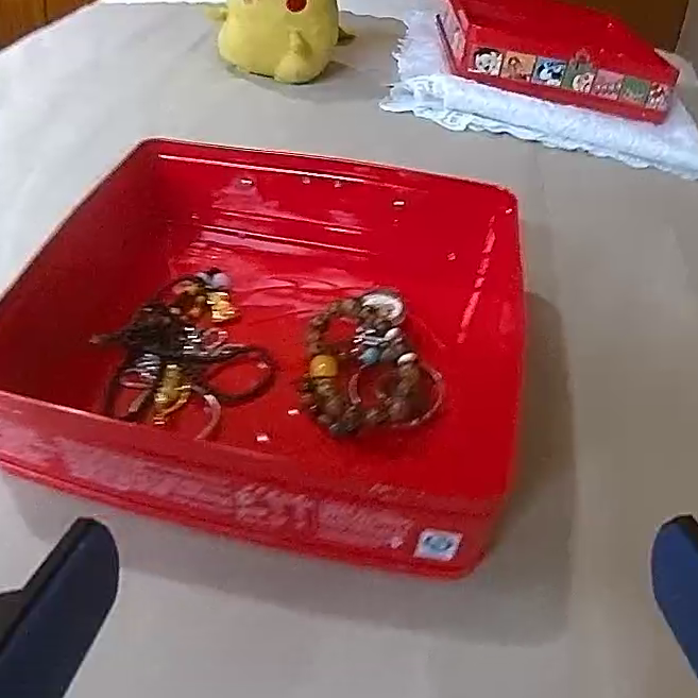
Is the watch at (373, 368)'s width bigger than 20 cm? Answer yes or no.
no

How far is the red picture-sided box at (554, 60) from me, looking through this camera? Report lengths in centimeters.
About 60.2 cm.

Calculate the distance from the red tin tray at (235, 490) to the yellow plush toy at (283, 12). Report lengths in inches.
Best guess: 19.4 in.

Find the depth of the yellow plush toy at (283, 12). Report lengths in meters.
Its depth is about 0.563 m.

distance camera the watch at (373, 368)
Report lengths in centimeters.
About 34.8 cm.

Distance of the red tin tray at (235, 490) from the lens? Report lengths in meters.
It's roughly 0.246 m from the lens.

